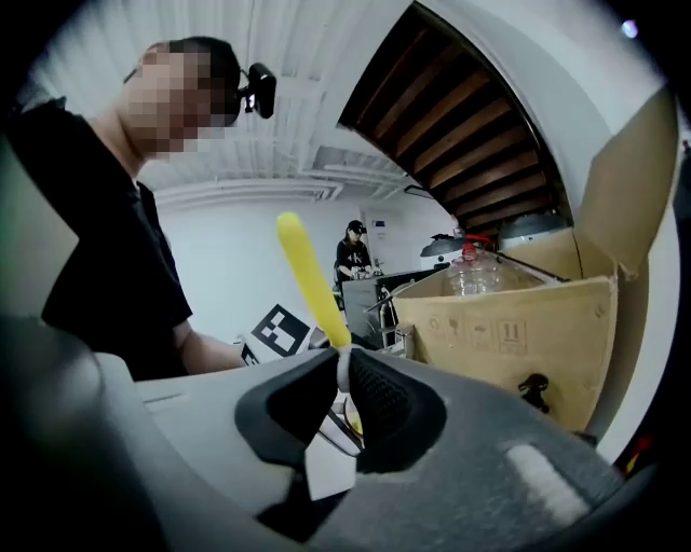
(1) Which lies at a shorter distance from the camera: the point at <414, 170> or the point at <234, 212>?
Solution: The point at <414, 170>
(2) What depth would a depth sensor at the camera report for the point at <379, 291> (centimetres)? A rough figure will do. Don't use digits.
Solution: Eighty-six centimetres
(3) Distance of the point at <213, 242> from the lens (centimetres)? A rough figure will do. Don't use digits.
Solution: One hundred ninety-eight centimetres
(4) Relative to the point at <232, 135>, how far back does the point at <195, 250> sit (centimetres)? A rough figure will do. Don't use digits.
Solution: Sixty-one centimetres
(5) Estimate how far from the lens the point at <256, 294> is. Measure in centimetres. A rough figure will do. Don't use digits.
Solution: Two hundred fifteen centimetres
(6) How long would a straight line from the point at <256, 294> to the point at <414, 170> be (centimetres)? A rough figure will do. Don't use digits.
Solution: Two hundred sixty-one centimetres
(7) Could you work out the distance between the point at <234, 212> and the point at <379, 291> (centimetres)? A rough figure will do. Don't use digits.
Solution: Two hundred forty-seven centimetres
